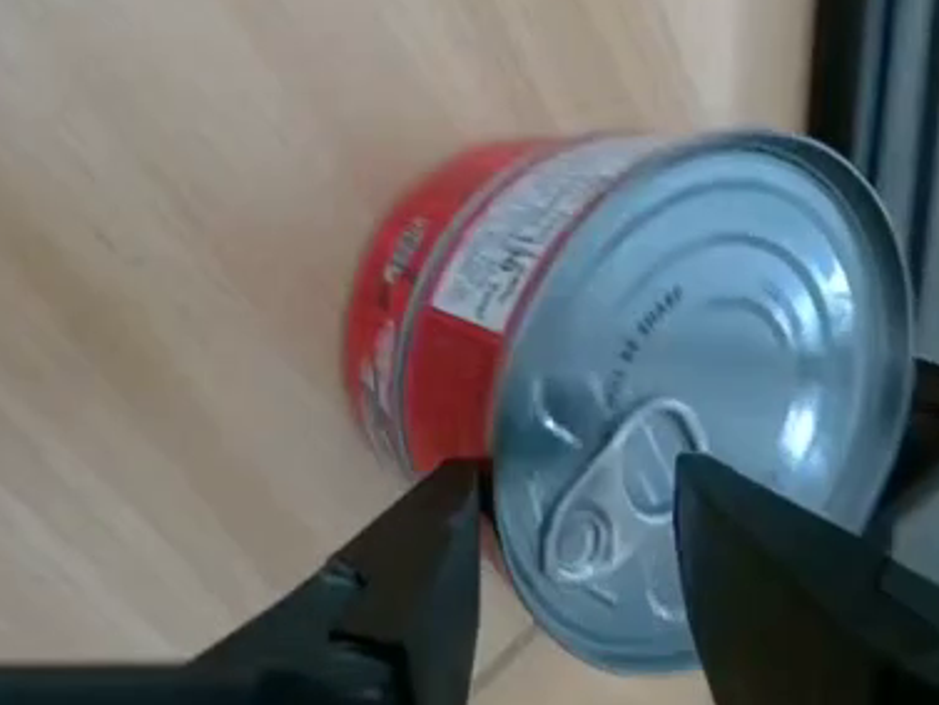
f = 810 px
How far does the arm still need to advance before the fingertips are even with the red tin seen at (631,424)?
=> Around 1.4cm forward.
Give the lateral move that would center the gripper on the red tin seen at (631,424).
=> 1.0cm to the right to line up with the red tin seen at (631,424).
